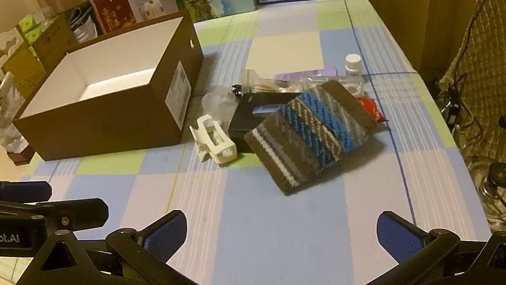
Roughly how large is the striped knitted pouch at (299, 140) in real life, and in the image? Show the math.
Actual size ≈ 13.6 cm
Edges: (264, 166), (356, 100)
Size in the image = sqrt((356 - 264)^2 + (166 - 100)^2) = 113 px
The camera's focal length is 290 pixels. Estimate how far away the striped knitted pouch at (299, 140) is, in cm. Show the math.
Distance from the camera = focal length * actual size / size in the image = 290 * 13.6 / 113 = 34.9 cm
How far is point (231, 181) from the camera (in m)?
0.36
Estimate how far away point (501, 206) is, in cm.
40.8
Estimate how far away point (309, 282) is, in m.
0.27
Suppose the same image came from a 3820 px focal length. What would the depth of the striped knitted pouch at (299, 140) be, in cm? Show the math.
Distance from the camera = focal length * actual size / size in the image = 3820 * 13.6 / 113 = 459.8 cm
